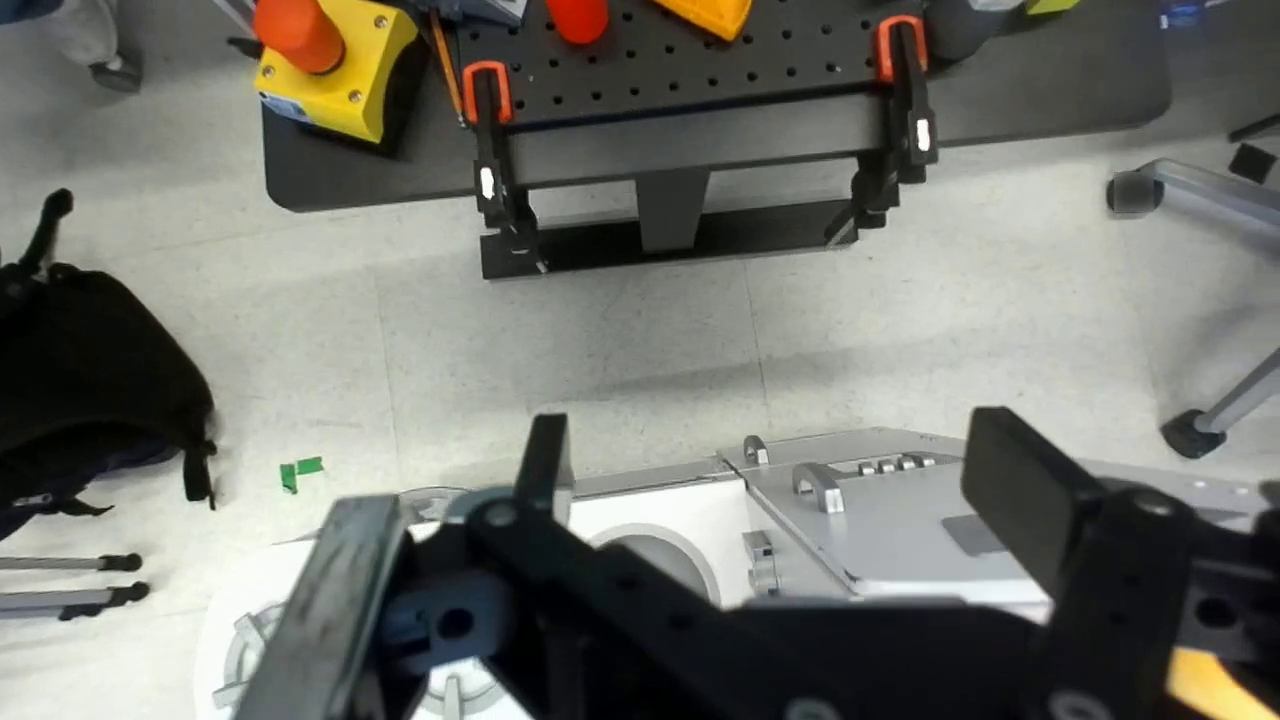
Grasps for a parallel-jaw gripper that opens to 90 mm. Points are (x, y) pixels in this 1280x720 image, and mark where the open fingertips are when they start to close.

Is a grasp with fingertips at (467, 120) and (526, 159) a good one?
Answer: No

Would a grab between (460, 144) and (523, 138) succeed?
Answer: Yes

